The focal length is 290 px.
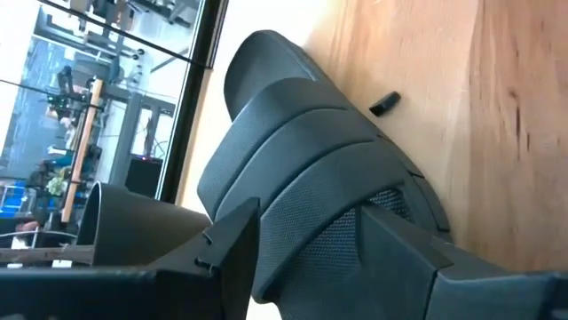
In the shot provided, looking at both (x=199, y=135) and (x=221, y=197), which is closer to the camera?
(x=221, y=197)

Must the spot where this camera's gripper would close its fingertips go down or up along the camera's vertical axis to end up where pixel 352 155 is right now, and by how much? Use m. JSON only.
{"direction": "up", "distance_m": 0.022}

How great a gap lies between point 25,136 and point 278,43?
3654mm

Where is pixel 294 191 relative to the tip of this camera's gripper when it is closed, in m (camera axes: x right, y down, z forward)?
(-0.007, -0.008, 0.000)

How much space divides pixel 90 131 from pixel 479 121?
312.1 cm

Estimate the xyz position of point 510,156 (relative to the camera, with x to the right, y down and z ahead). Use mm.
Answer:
(85, -2, 107)

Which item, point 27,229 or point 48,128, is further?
point 48,128

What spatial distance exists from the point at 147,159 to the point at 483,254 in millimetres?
2863

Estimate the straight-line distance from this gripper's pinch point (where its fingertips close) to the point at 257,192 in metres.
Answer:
0.025

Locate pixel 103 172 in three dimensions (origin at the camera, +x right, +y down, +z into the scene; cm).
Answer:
(-174.3, 9.0, 272.2)

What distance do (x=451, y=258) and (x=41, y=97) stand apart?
388.5 centimetres

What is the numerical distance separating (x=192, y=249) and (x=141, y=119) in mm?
3114

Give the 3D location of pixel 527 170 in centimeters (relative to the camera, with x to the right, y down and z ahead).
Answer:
(8.7, 0.3, 10.2)

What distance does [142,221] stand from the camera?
0.227m

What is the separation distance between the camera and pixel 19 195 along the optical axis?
263.6 cm

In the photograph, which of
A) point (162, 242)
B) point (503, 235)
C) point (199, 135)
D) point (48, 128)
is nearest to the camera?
point (503, 235)

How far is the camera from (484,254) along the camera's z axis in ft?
0.353

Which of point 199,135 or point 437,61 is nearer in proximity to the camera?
point 437,61

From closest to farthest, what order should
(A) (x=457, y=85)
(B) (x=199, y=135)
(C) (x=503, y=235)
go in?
(C) (x=503, y=235), (A) (x=457, y=85), (B) (x=199, y=135)

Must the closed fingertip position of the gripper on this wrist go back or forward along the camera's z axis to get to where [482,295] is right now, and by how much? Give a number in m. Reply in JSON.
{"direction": "back", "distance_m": 0.063}

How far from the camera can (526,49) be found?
10.9 centimetres

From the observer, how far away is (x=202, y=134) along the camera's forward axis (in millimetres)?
345

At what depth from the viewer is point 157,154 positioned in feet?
9.574

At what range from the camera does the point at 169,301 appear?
4.0 centimetres

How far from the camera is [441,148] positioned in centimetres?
12.8

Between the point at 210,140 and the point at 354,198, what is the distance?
25.0cm

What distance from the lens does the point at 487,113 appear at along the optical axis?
0.116 metres
